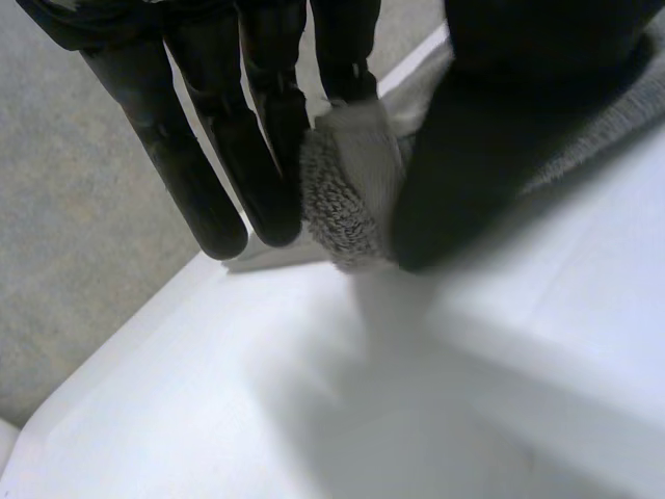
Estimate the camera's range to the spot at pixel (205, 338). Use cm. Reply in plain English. Seen from the camera, the spot at pixel (205, 338) lies at a depth of 37.2 cm.
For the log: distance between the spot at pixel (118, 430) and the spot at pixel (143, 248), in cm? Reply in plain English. The spot at pixel (118, 430) and the spot at pixel (143, 248) sit about 30.6 cm from each other.
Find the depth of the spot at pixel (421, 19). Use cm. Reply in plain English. The distance from the camera to the spot at pixel (421, 19) is 77.2 cm.
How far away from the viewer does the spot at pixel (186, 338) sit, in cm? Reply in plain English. The distance between the lens and the spot at pixel (186, 338) is 39.9 cm.
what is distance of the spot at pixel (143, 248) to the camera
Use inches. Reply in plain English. The range from the camera to the spot at pixel (143, 248) is 23.1 in.
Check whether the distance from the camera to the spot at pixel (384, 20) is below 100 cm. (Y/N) Y
